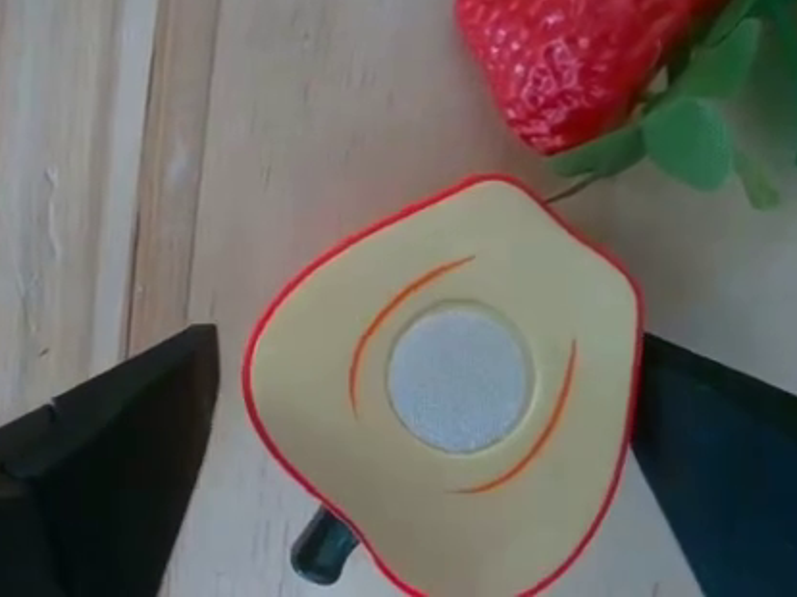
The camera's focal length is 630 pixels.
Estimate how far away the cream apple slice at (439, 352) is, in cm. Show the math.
Actual size ≈ 5.6 cm
Edge pixels: (339, 246), (597, 521)
Apparent size = √((597 - 339)² + (521 - 246)²) = 377 px
Distance = focal length · actual size / apparent size = 630 · 5.6 / 377 = 9.4 cm
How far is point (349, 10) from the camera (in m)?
0.114
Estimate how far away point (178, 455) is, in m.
0.088
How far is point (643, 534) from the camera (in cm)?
12.0
